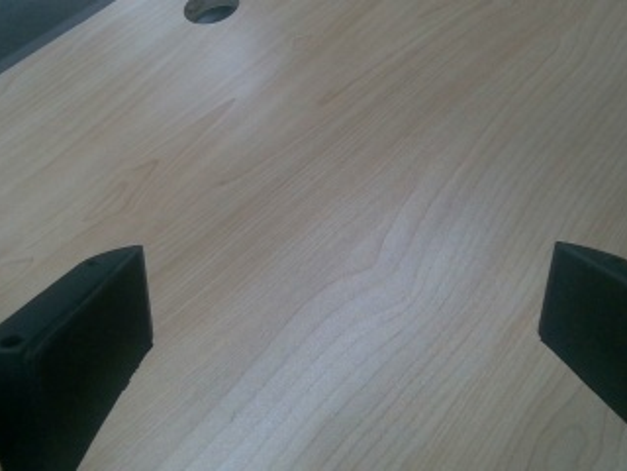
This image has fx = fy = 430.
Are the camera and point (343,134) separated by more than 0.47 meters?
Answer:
no
